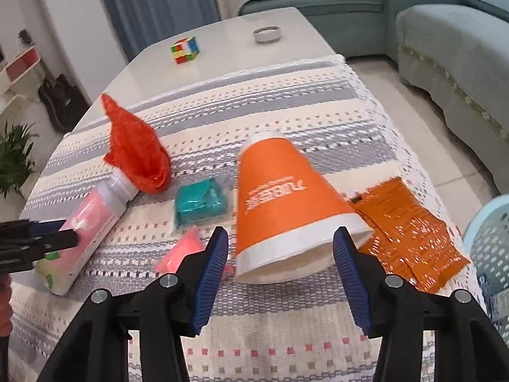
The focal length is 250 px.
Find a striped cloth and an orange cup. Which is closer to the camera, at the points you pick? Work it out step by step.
Striped cloth: pixel (283, 354), depth ≈ 13.9 cm
Orange cup: pixel (283, 210), depth ≈ 16.5 cm
Compare the depths: 13.9 < 16.5
Closer to the camera: striped cloth
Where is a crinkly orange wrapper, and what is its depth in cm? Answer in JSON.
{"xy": [407, 238], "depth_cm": 16.9}
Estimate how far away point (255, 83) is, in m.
0.402
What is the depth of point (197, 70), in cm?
50.9
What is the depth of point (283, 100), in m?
0.346
